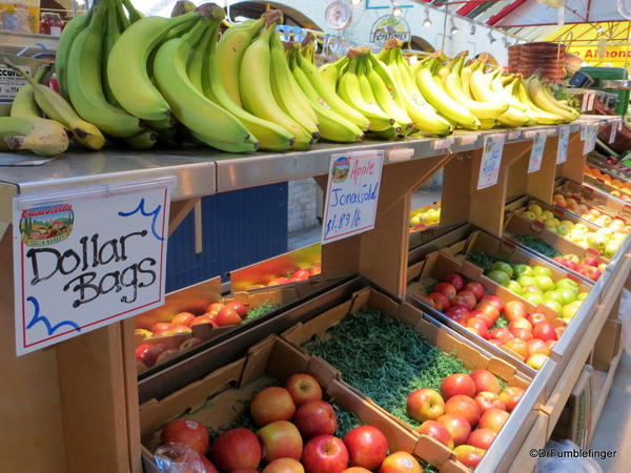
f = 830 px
**Question:** what's the real distance the price tag seen at (86,260) to the banana seen at (195,100)
**Answer:** 0.31 m

**Question:** For my depth test, please say which of the banana seen at (195,100) and the price tag seen at (86,260) is the farther object.
**Answer:** the banana

**Question:** I'm trying to tell which is farther from the camera, point (154,129) or point (227,390).
**Answer:** point (227,390)

**Question:** Distance of point (192,34) from camera < 2.9 m? Yes or no?
**Answer:** yes

**Question:** Next, the distance between point (192,34) and the red apple seen at (186,434).
**Answer:** 0.64 m

**Question:** how far away is the red apple seen at (186,434) from the camera in this shot
**Answer:** 1.35 m

